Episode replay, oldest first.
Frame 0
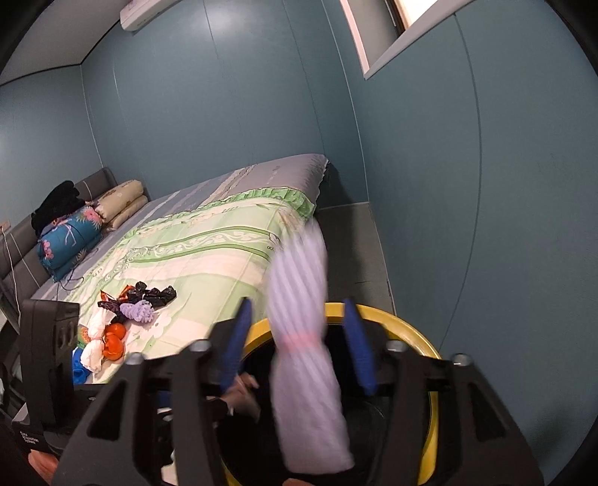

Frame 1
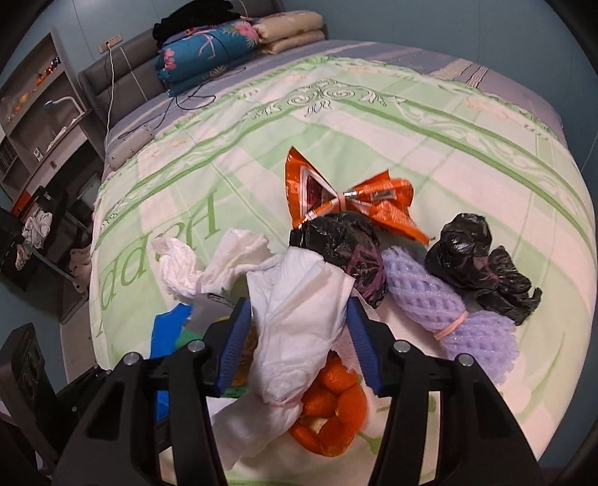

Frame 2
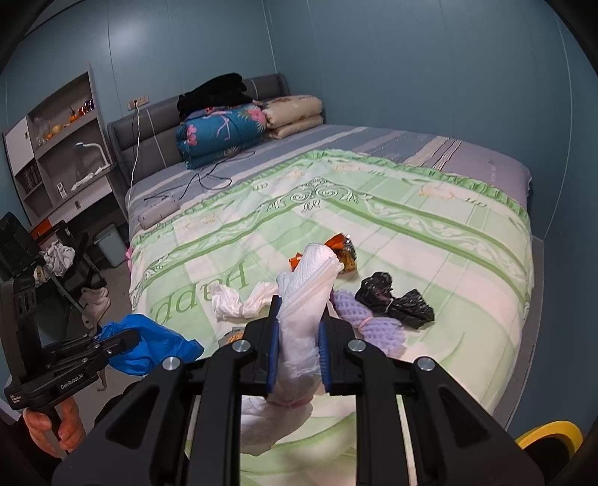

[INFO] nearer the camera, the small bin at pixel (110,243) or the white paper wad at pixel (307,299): the white paper wad
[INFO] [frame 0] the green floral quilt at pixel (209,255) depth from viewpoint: 52 centimetres
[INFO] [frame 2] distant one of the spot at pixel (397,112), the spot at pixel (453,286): the spot at pixel (397,112)
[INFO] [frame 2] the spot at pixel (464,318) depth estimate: 26 centimetres
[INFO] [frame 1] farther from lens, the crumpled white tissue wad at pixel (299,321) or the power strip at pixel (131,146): the power strip
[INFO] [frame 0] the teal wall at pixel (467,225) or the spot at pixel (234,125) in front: the teal wall at pixel (467,225)
